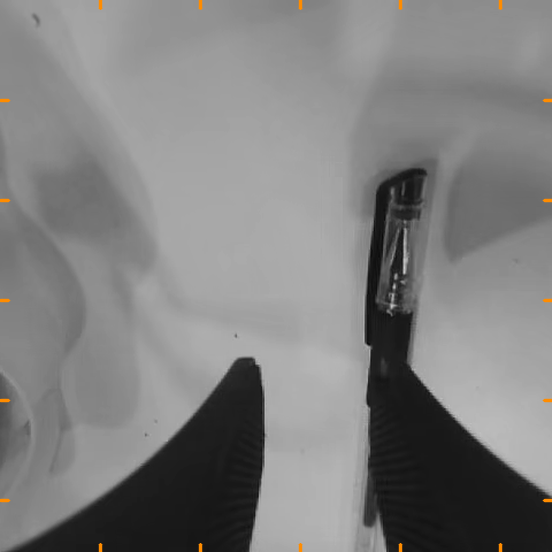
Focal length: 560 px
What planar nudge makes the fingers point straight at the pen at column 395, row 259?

right 2.3 cm; up 1.1 cm

